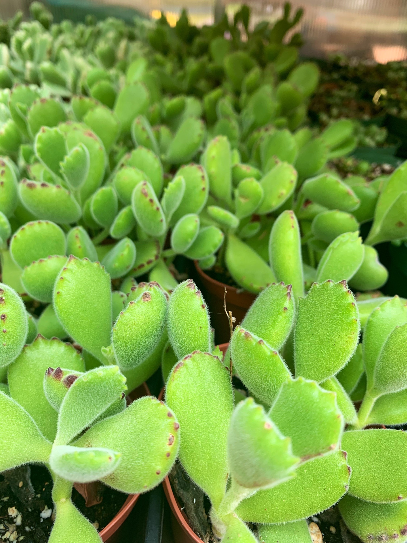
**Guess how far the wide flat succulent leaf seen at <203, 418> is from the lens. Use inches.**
8.0 inches.

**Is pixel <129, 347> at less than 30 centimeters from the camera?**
Yep.

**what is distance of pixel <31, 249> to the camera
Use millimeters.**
270 millimeters.

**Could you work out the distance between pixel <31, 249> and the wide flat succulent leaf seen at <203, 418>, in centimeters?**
13.1 centimeters.

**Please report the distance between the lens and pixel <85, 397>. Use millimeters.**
194 millimeters.

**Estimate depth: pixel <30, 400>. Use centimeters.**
21.9 centimeters.

